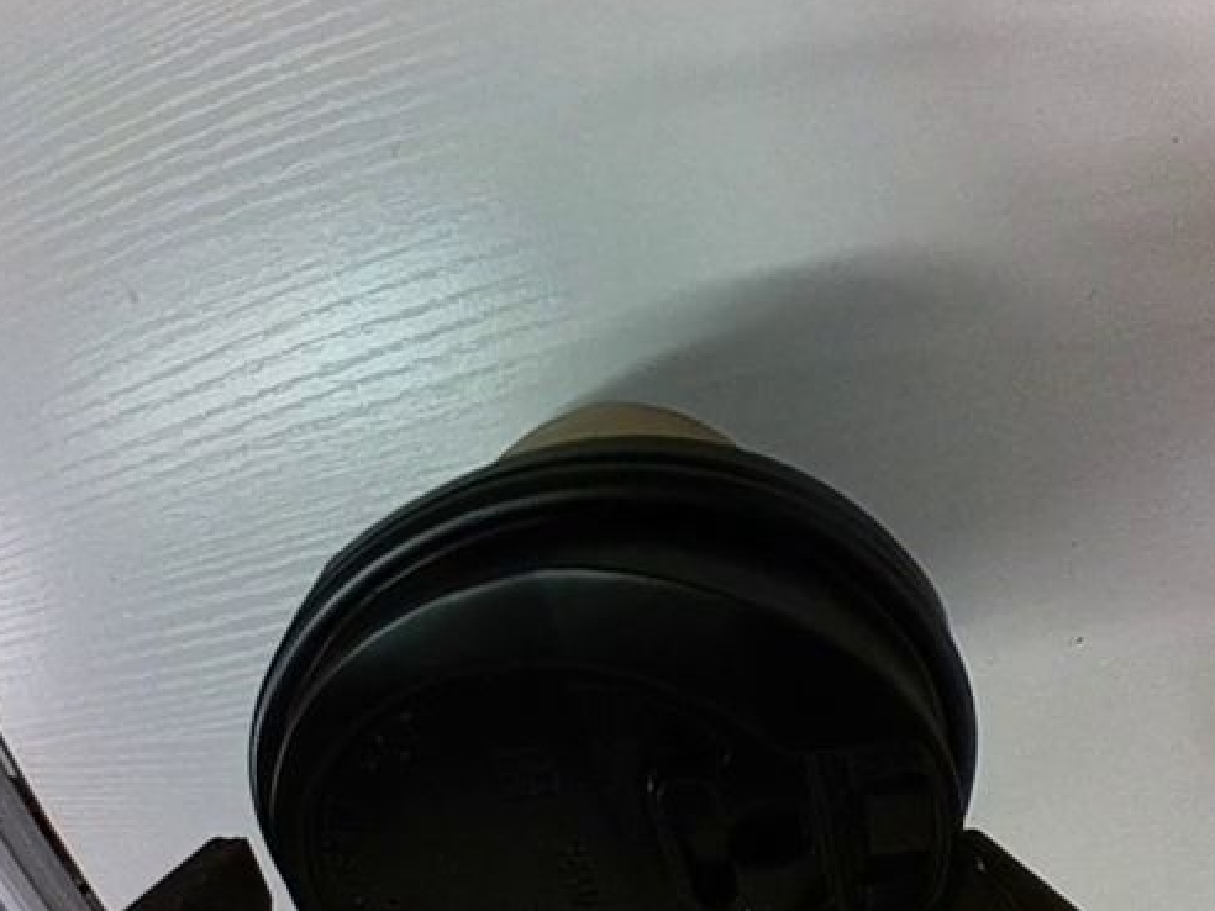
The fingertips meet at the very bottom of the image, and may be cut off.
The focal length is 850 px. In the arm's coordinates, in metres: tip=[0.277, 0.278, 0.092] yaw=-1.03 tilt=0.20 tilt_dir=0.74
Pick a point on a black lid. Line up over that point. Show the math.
Black lid: at (613, 729)
Spot straight below the gripper: (594, 893)
Error right in the picture ≈ 0.003 m
Error up in the picture ≈ 0.028 m
Picture right, in the arm's axes = (cos(yaw), sin(yaw)) = (cos(-1.03), sin(-1.03)) = (0.515, -0.857)
Picture up, in the arm's axes = (-sin(yaw), cos(yaw)) = (0.857, 0.515)
Move = error right · picture right + error up · picture up = 0.003 · (0.515, -0.857) + 0.028 · (0.857, 0.515) = (0.026, 0.012) m
New position = tip + move = (0.277, 0.278) + (0.026, 0.012) = (0.303, 0.290) m
Length of the move = √(0.026² + 0.012²) = 0.029 m
Lined up before the move (within 0.02 m)? 0.029 ≥ 0.02, so no
